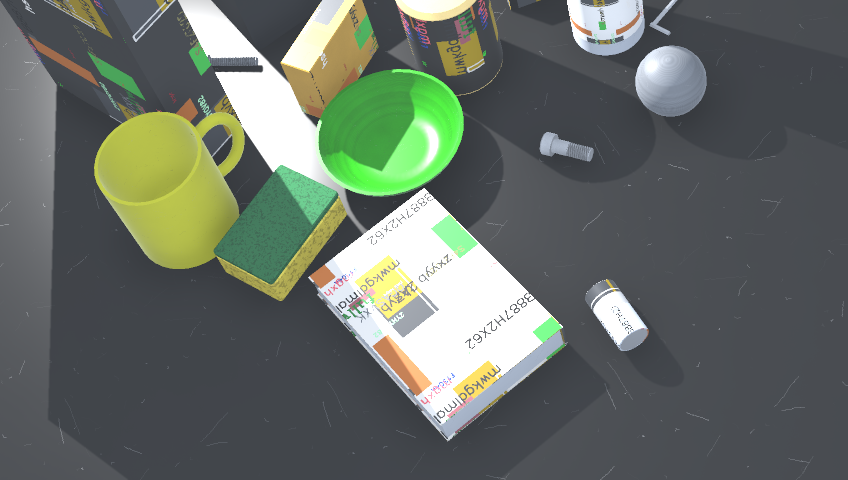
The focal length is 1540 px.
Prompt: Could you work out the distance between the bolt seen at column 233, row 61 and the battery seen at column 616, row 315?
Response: Approximately 44 cm.

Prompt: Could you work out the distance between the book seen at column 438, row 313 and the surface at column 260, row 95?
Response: Approximately 30 cm.

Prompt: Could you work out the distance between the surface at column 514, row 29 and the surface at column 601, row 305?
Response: Approximately 30 cm.

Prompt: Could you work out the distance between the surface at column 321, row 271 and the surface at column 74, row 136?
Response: Approximately 30 cm.

